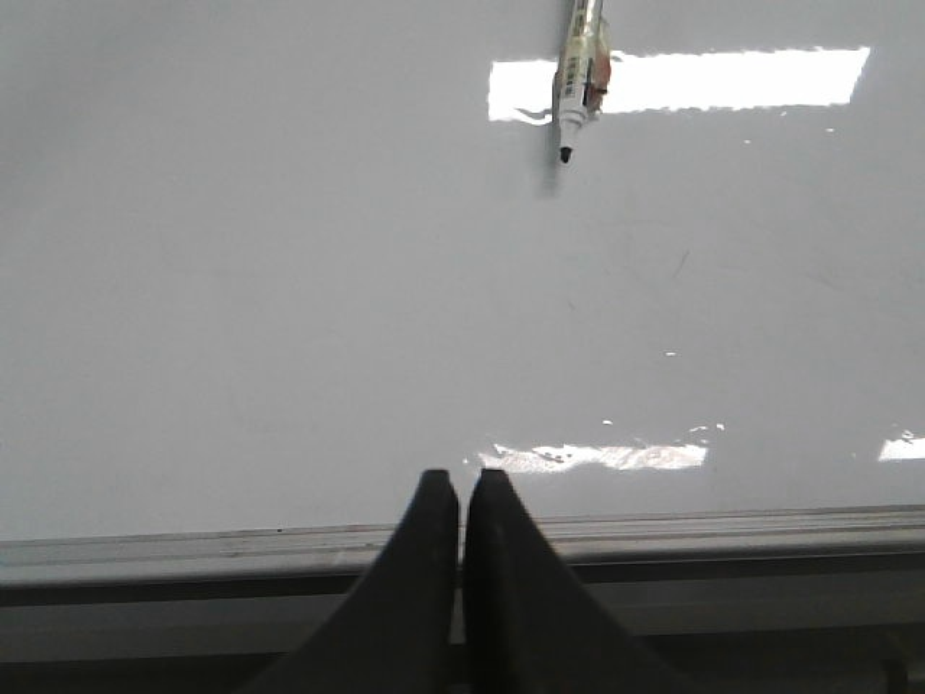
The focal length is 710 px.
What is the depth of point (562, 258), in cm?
36.7
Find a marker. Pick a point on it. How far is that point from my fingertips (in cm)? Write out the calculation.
Where the fingertips would meet: pixel (460, 520), depth ~ 11.6 cm
Marker: pixel (583, 75), depth ~ 37.1 cm
Forward = object depth - fingertip depth = 37.1 - 11.6 = 25.5 cm
Right of the fingertips ~ 6.2 cm
Down from the fingertips ~ -15.8 cm
Straight-line distance = sqrt(forward**2 + right**2 + down**2) = sqrt(25.5**2 + 6.2**2 + (-15.8)**2) = 30.6 cm
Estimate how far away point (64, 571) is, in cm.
31.5
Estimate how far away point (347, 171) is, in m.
0.376
